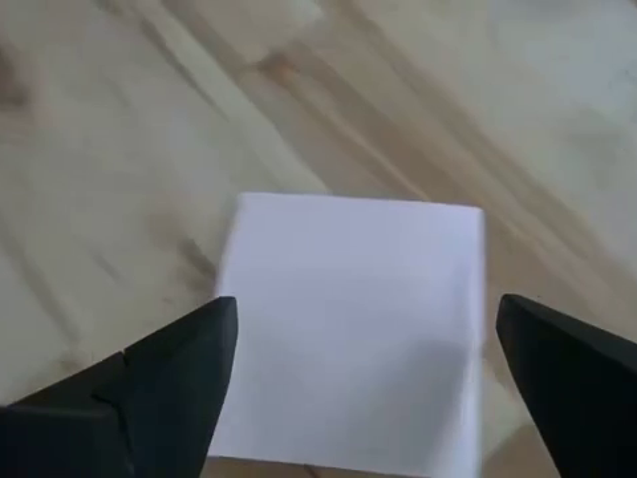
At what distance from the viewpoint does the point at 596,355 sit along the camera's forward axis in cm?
7.1

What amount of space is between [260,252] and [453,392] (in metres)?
0.07

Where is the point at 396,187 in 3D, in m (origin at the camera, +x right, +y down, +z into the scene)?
(0.026, -0.017, 0.142)

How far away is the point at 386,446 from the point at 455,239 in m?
0.06

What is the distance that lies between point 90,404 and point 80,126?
130 millimetres

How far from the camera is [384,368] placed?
0.12 meters

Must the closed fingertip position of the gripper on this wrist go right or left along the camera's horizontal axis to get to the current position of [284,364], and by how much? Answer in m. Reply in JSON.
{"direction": "left", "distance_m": 0.024}

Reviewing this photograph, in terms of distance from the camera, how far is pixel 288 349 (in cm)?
12.8

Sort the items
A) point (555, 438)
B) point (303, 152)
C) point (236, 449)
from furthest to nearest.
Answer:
point (303, 152) → point (236, 449) → point (555, 438)

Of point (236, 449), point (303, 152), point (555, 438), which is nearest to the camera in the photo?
point (555, 438)

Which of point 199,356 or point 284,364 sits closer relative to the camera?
point 199,356

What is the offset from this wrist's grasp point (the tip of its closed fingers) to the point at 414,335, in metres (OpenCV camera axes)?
(0.014, 0.010, 0.018)

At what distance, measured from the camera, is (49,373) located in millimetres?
134

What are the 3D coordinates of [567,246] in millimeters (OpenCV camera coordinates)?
(78, 2, 132)

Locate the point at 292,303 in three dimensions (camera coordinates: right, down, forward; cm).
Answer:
(-0.8, 2.0, 13.2)

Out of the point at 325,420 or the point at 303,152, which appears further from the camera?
the point at 303,152

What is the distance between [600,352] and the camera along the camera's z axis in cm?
7.1

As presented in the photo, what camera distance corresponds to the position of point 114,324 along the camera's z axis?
13.6cm

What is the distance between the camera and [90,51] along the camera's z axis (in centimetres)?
16.6

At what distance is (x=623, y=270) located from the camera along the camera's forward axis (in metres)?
0.13

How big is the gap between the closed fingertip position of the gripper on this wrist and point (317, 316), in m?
0.03

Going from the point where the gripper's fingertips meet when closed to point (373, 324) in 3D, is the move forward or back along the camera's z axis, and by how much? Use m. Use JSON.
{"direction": "forward", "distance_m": 0.020}

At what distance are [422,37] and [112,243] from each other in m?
0.13

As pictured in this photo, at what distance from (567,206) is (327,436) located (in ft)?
0.34

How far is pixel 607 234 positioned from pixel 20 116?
20.7 cm

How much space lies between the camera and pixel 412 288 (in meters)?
0.13

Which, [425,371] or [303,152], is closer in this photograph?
[425,371]
